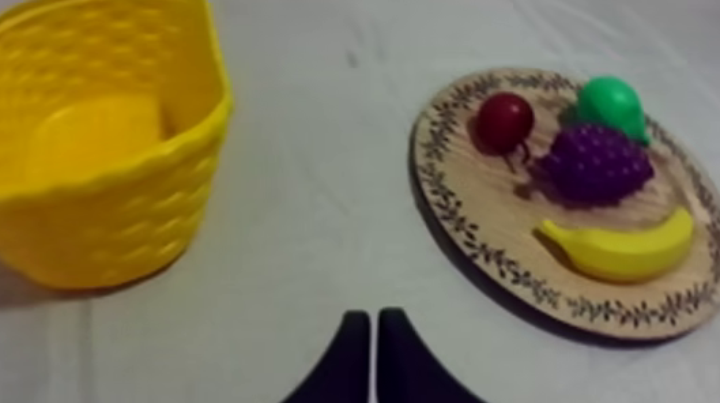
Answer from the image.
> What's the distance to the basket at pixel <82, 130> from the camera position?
40.7 cm.
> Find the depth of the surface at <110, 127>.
41.6 cm.
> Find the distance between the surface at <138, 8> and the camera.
39.2 cm.
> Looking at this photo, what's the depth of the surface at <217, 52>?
31.8 cm.
